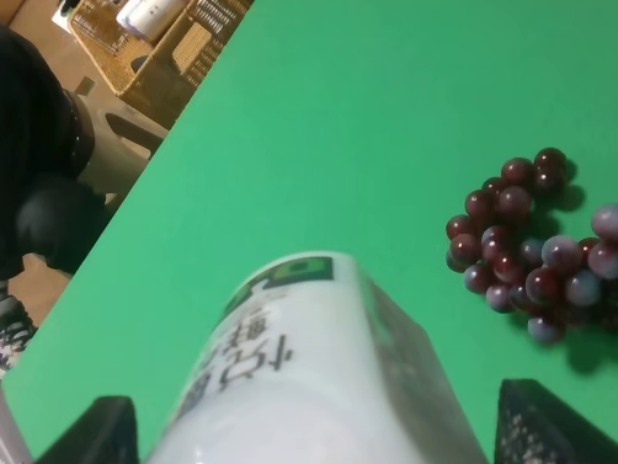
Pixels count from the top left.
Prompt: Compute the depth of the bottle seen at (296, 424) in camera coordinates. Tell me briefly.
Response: The bottle seen at (296, 424) has a depth from the camera of 9.8 cm.

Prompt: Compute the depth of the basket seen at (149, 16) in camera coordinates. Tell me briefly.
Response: The basket seen at (149, 16) has a depth from the camera of 150.6 cm.

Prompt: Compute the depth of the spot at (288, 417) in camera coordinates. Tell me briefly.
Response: The spot at (288, 417) has a depth from the camera of 9.9 cm.

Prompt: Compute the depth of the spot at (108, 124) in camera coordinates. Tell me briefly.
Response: The spot at (108, 124) has a depth from the camera of 178.0 cm.

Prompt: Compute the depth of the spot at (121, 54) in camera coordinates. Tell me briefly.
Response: The spot at (121, 54) has a depth from the camera of 161.2 cm.

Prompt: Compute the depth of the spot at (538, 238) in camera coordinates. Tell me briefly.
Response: The spot at (538, 238) has a depth from the camera of 46.5 cm.

